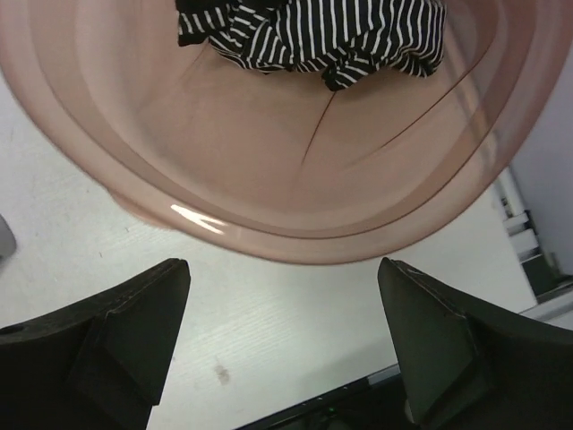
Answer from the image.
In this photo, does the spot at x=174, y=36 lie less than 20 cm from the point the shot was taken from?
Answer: no
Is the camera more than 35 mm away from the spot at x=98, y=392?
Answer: yes
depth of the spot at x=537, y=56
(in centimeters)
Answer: It's roughly 27.1 cm from the lens.
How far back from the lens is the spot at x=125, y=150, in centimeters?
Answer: Around 31.2 cm.
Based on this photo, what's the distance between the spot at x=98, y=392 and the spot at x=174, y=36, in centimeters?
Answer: 36.7 cm or so.
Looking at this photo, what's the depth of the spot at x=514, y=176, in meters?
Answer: 0.392 m from the camera.
